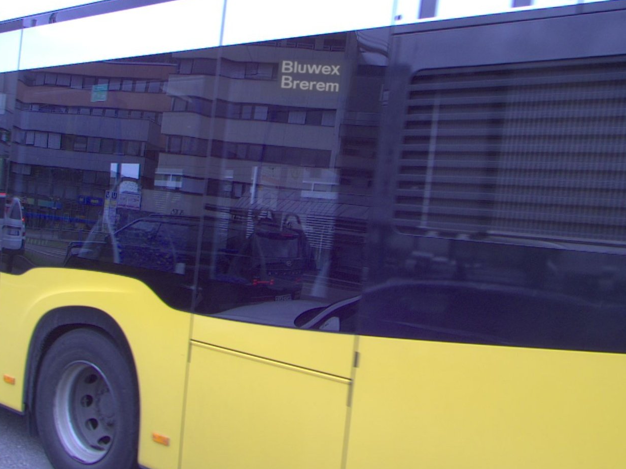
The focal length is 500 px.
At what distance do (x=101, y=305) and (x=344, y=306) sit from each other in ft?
5.01

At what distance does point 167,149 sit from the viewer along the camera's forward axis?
5.63 m

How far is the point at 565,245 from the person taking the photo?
1.77m

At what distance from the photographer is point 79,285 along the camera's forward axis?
115 inches

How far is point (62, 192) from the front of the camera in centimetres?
692

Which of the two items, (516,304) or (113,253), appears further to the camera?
(113,253)

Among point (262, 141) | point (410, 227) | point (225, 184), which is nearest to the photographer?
point (410, 227)

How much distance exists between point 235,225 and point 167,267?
2.30m

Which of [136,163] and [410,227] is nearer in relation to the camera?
[410,227]

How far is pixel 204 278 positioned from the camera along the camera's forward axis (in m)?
2.53

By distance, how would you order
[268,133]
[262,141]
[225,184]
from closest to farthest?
[225,184], [268,133], [262,141]

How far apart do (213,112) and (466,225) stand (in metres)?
1.24

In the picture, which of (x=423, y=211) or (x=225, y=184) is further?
(x=225, y=184)

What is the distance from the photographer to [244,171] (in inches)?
212

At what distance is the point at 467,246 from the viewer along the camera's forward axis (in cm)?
201

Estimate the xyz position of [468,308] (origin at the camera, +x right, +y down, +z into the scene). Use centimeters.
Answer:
(57, 27, 182)

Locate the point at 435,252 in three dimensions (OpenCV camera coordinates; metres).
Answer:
(0.47, 0.07, 1.89)

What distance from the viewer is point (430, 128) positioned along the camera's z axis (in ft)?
6.90

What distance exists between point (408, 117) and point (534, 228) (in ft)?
2.06

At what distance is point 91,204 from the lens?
6.43m

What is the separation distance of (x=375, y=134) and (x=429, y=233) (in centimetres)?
45

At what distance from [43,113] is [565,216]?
4.51 meters

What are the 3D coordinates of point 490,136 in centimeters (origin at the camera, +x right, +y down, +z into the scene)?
(69, -36, 196)
